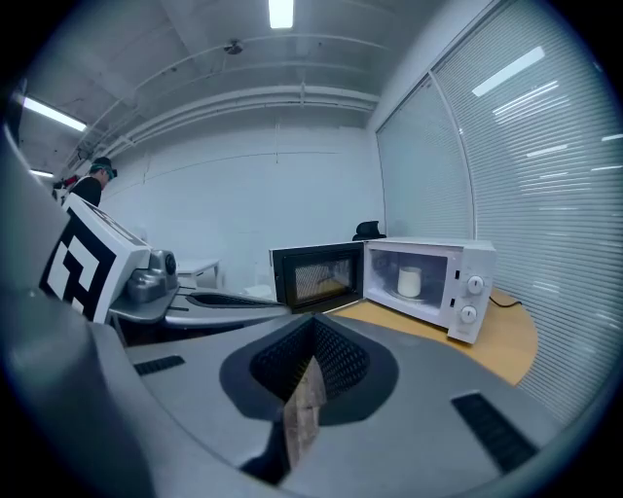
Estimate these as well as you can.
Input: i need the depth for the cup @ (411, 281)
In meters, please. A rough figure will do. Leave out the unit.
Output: 0.46
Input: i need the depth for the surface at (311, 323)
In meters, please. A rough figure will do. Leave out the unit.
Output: 0.10
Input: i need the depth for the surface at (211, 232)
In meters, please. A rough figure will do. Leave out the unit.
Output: 1.85
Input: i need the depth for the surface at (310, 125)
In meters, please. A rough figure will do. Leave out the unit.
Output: 1.95
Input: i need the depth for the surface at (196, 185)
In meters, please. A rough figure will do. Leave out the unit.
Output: 1.78
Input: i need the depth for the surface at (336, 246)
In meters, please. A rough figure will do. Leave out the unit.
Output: 0.51
